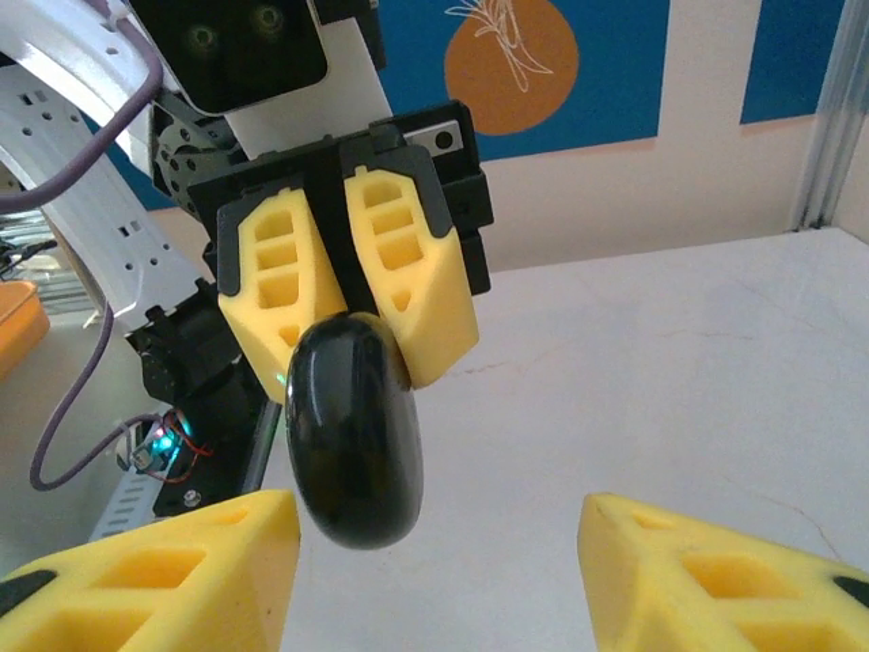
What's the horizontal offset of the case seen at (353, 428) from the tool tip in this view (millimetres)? Left: 15 millimetres.
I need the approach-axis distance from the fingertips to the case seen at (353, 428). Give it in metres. 0.007 metres.
